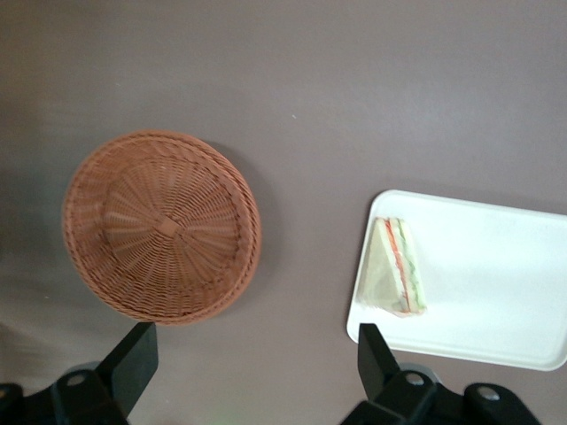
Where along the depth axis is the tray @ (496, 282), counting from the camera? [inches] No need to be exact.
=> Approx. 22 inches
What's the distance from my viewpoint to the spot at (198, 96)? [inches] No need to be exact.
=> Approx. 20 inches
Q: distance between the tray @ (496, 282) and the spot at (127, 397)? [inches] No need to be exact.
=> Approx. 23 inches
Which of these two is further from the camera: the spot at (127, 397), the spot at (152, 358)?
=> The spot at (152, 358)
depth of the spot at (462, 308)
[inches] No need to be exact.
=> Approx. 22 inches
Depth reading at the spot at (514, 262)? [inches] No need to be exact.
=> Approx. 22 inches
